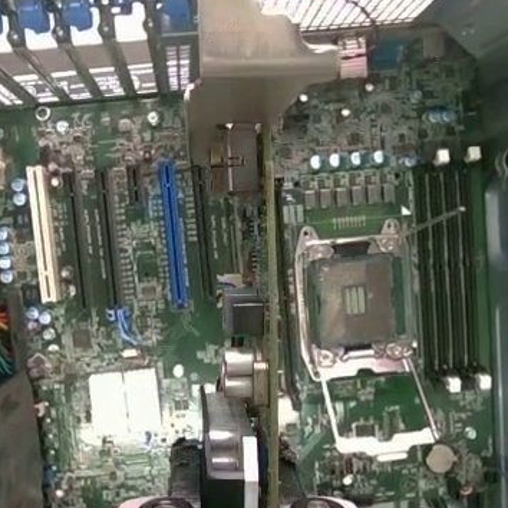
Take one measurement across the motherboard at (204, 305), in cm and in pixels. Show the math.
Actual size ≈ 30.7 cm
Edges: (26, 336), (484, 257)
Apparent size = √((484 - 26)² + (336 - 257)²) = 465 px
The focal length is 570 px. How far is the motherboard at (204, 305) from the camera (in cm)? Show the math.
Depth = focal length × actual size / apparent size = 570 × 30.7 / 465 = 37.6 cm
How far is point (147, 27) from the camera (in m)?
0.25
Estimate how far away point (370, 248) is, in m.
0.37
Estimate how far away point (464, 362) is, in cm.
37.8
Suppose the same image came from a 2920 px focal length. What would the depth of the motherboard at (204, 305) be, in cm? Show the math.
Depth = focal length × actual size / apparent size = 2920 × 30.7 / 465 = 192.8 cm
